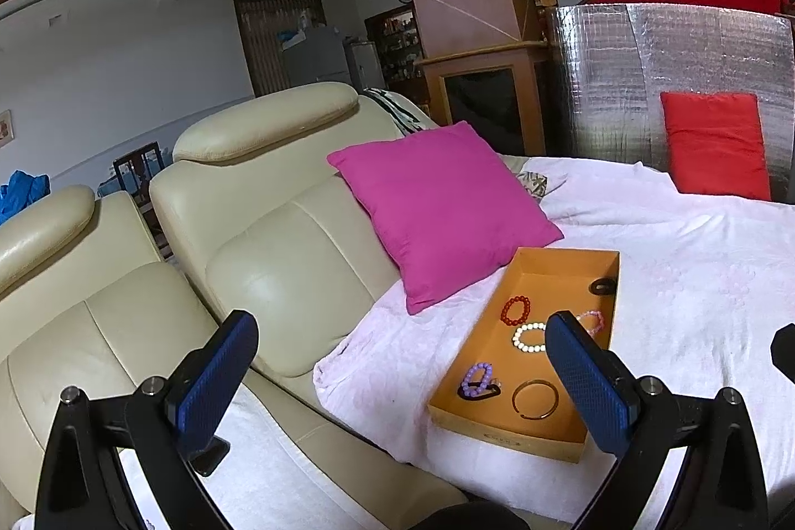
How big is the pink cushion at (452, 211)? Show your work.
True span ≈ 34.1 cm
Opposite edges: (411, 134), (487, 276)
Span in the image = √((487 − 411)² + (276 − 134)²) = 161 px
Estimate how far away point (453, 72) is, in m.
1.131
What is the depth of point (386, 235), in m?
0.646
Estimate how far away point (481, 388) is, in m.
0.408
